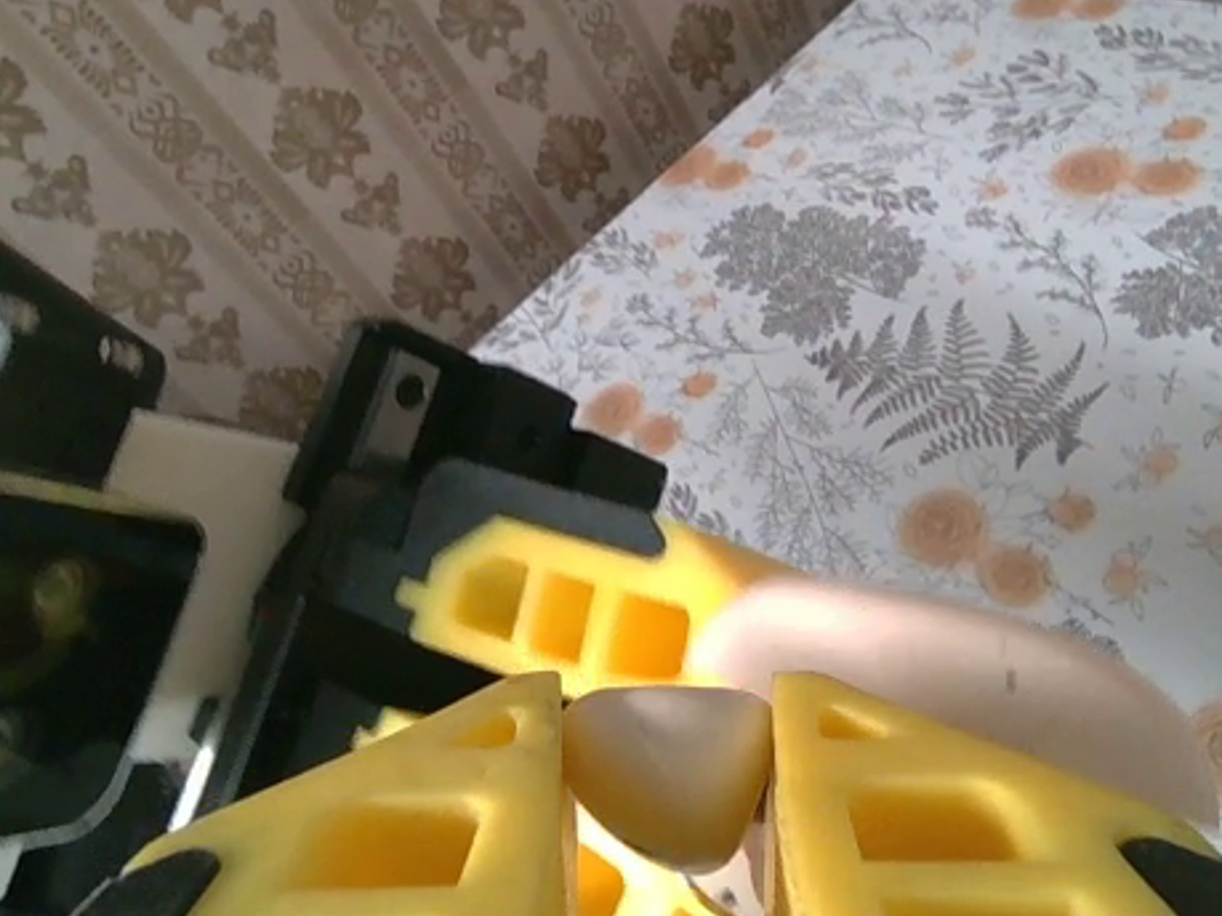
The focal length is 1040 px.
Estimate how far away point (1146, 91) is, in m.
0.61
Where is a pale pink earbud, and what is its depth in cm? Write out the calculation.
Pixel: (664, 749)
Edge pixels: (666, 688), (666, 864)
Size in the image = 864 - 688 = 176 px
Physical size ≈ 1.3 cm
Distance from the camera = focal length · physical size / size in the image = 1040 · 1.3 / 176 = 7.7 cm
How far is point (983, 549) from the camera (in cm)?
46.2
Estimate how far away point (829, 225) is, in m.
0.65
